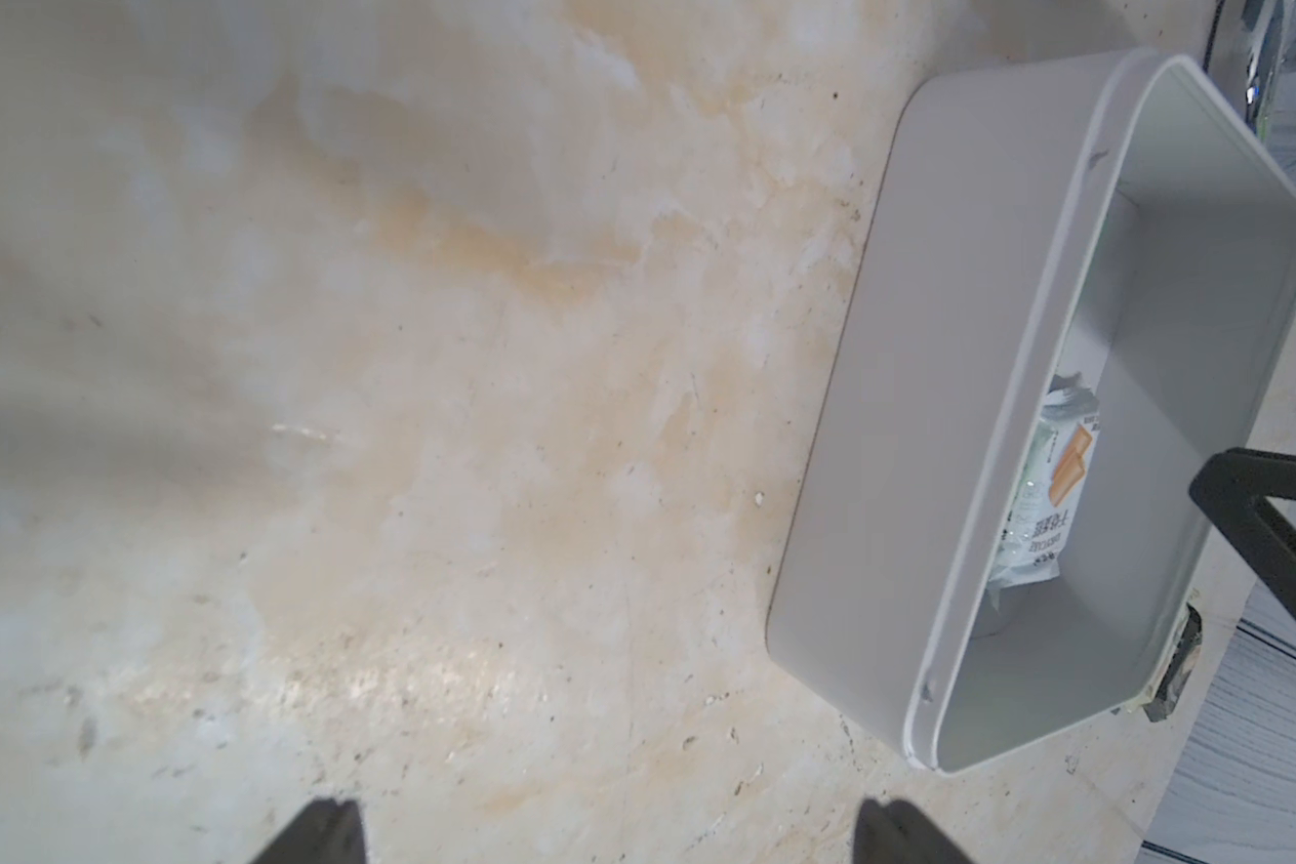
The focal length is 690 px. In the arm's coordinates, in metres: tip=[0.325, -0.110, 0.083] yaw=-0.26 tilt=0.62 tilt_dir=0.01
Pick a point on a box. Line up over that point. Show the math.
Box: pixel (936, 417)
Going straight down, the gripper lands at: (402, 581)
Gap right in the image ≈ 0.131 m
Gap up in the image ≈ 0.022 m
Image right, in the arm's axes = (cos(yaw), sin(yaw)) = (cos(-0.26), sin(-0.26)) = (0.966, -0.257)
Image up, in the arm's axes = (-sin(yaw), cos(yaw)) = (0.257, 0.966)
Move = gap right × image right + gap up × image up = 0.131 × (0.966, -0.257) + 0.022 × (0.257, 0.966) = (0.132, -0.012) m
Goal = tip + move = (0.325, -0.110) + (0.132, -0.012) = (0.457, -0.122) m
Distance to move = √(0.132² + (-0.012)²) = 0.133 m
Already lined up (within 0.02 m)? 0.133 ≥ 0.02, so no
